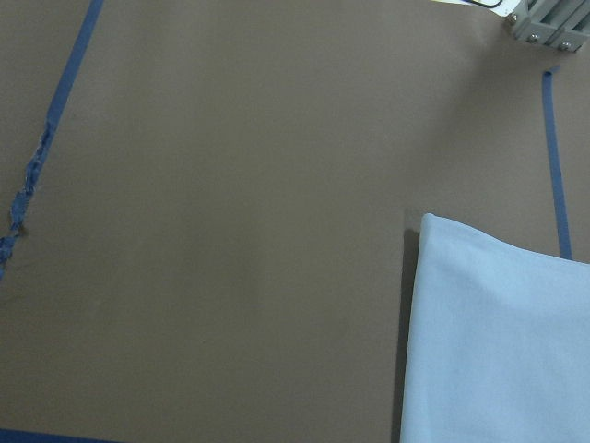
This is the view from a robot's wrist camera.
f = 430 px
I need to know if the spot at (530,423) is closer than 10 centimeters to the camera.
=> No.
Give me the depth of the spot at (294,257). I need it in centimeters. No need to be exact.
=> Approximately 30 centimeters.
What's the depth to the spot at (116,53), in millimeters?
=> Approximately 335 millimeters.
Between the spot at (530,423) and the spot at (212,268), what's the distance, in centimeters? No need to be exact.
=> Approximately 24 centimeters.
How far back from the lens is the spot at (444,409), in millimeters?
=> Approximately 277 millimeters.
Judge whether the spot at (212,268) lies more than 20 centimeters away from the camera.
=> Yes.
